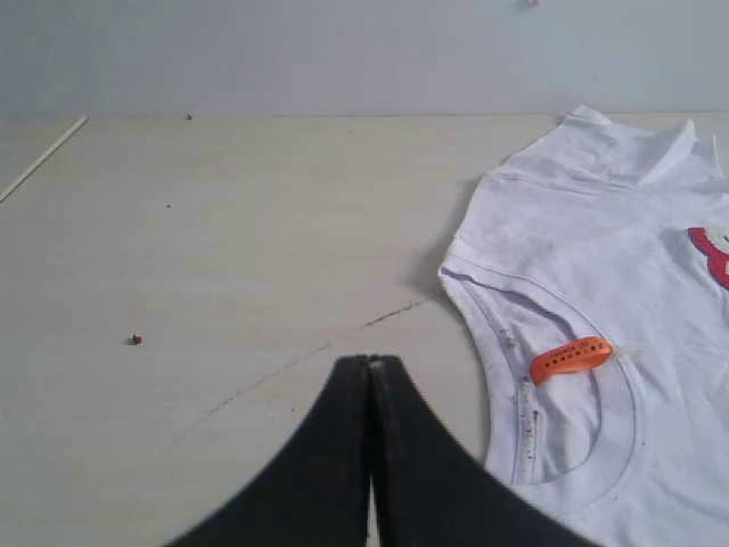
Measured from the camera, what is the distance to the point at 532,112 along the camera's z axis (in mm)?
667

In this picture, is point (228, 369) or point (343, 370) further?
point (228, 369)

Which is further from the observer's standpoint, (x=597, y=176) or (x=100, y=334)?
(x=597, y=176)

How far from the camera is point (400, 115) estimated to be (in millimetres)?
674

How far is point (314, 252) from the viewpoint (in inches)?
17.82

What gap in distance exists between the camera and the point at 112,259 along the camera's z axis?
0.452 metres

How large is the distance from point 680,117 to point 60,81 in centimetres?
71.6

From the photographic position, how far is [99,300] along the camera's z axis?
412 mm

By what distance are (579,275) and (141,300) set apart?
0.322 m

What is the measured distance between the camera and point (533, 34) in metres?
0.609

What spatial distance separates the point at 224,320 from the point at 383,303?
0.112 meters

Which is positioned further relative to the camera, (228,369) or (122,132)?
(122,132)

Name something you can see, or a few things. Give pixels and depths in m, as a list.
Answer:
- collar [508, 377]: 0.341 m

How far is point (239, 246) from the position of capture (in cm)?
46.3

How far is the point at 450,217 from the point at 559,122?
0.244 m

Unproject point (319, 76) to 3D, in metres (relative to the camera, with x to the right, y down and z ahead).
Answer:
(-0.049, -0.197, 0.646)

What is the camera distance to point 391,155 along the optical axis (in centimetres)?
58.9

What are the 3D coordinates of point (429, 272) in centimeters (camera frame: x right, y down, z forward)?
(5.2, 1.9, 42.7)
